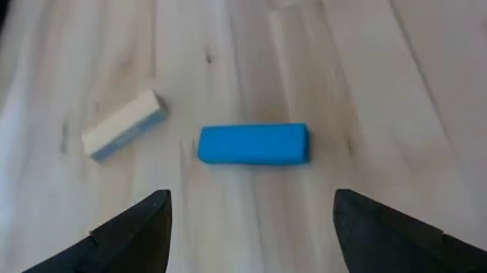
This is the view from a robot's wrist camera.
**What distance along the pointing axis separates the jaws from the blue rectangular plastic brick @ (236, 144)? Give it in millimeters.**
133 millimeters

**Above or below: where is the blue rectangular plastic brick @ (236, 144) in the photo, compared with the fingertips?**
Above

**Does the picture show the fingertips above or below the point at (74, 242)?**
Above

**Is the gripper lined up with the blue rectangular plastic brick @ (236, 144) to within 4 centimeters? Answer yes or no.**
Yes

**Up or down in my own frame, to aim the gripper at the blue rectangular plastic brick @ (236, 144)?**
Down

